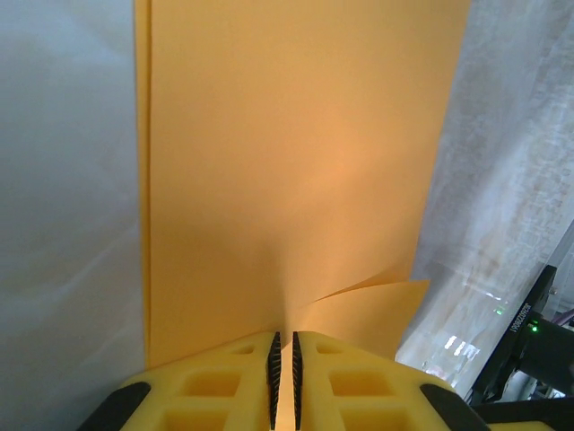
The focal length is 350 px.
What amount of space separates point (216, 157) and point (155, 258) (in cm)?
2.1

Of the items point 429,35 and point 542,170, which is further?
point 542,170

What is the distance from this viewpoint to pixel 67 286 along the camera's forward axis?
0.054 m

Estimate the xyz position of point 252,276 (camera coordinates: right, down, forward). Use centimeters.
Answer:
(-0.6, 1.3, 8.0)

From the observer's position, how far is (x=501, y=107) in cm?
15.6

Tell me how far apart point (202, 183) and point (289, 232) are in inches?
1.06

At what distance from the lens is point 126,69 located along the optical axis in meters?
0.050

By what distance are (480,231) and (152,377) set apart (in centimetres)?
18.4

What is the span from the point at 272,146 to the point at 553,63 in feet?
0.657

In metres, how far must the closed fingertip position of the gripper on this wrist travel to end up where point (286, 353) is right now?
0.006

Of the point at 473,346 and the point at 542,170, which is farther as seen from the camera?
the point at 473,346

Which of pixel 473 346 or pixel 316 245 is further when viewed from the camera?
pixel 473 346

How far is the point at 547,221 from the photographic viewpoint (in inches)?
12.90

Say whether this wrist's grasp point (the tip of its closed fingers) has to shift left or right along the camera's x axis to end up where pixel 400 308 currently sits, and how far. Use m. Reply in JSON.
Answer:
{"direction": "right", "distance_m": 0.047}

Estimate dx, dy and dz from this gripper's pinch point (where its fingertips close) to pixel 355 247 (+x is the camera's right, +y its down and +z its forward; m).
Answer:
(0.021, -0.026, 0.011)

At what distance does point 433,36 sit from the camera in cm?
10.1

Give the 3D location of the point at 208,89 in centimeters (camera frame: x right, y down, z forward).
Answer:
(-1.2, -2.2, 5.9)

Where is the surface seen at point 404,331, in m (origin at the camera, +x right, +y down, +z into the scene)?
(0.054, 0.049, 0.153)

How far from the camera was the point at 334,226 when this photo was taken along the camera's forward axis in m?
0.095

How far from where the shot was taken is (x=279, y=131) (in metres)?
0.072

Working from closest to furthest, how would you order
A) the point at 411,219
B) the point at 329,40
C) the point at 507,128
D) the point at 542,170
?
the point at 329,40 < the point at 411,219 < the point at 507,128 < the point at 542,170

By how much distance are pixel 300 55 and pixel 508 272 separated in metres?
0.278

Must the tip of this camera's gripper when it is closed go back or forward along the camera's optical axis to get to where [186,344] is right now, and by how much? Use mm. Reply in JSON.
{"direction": "back", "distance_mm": 20}

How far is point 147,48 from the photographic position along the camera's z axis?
0.052 meters

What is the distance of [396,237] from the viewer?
12.1cm

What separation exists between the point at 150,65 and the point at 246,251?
40 millimetres

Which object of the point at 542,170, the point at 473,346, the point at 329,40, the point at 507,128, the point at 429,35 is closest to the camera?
the point at 329,40
